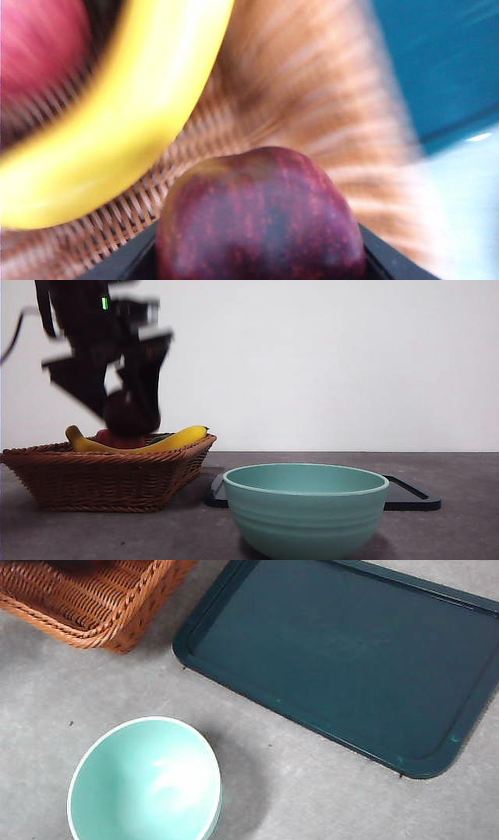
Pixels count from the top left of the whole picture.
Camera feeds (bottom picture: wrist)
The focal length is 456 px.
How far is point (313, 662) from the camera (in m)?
0.395
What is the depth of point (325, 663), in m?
0.392
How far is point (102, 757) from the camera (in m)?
0.362
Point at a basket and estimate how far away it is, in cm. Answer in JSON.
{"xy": [106, 592], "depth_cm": 48.8}
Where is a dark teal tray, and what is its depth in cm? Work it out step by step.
Pixel: (349, 647)
Edges: (220, 574), (487, 705)
Span in the image = √((487 - 220)² + (705 - 574)²) = 297 px
Real span ≈ 27.1 cm
Depth = focal length × real span / span in the image = 456 × 27.1 / 297 = 41.6 cm
